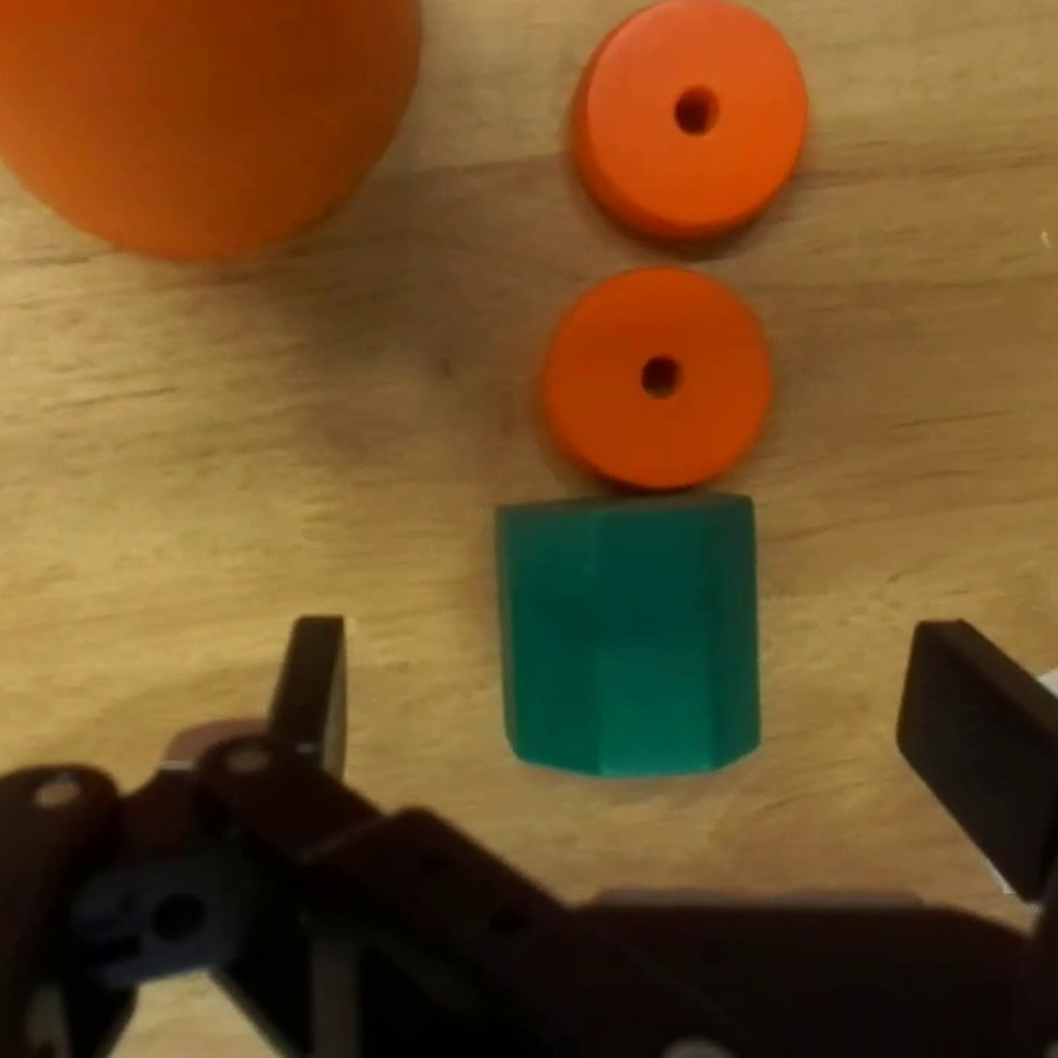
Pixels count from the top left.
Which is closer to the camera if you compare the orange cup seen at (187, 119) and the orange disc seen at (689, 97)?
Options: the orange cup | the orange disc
the orange cup
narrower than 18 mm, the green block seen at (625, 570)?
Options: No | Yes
No
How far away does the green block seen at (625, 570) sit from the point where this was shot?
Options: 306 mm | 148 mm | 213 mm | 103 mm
148 mm
